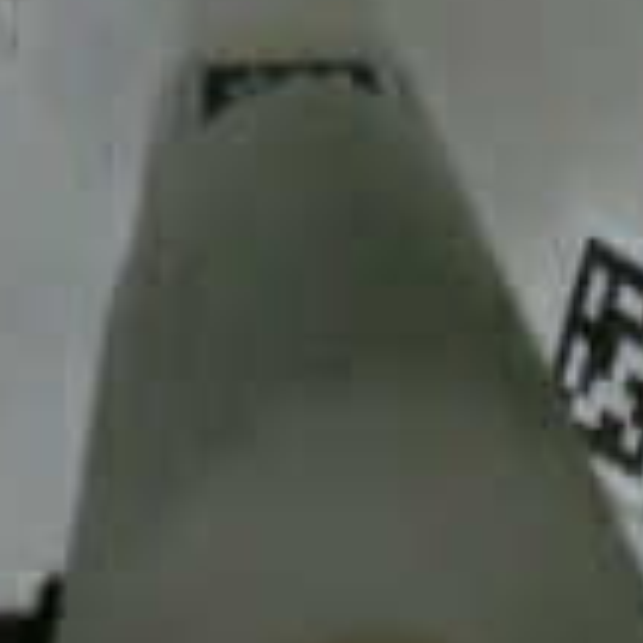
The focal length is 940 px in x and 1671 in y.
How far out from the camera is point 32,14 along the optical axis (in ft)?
0.45

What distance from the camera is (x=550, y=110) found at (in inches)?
5.94

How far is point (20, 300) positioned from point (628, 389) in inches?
3.96

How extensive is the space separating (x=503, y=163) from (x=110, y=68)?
63 mm

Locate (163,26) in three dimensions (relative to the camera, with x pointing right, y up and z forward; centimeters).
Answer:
(-2.4, 2.5, 14.0)

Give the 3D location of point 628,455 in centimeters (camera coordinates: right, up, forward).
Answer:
(5.2, -1.3, 16.6)

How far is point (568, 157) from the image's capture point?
0.502ft

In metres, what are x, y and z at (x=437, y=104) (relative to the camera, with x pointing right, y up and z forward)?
(0.018, 0.019, 0.148)

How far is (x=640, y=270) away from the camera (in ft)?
0.52

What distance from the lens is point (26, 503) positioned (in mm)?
153

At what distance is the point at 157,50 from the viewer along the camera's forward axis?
0.460ft

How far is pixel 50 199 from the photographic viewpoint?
0.470 ft

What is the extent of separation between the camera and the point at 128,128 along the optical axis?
0.466 ft

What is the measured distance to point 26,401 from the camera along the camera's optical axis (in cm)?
15.0
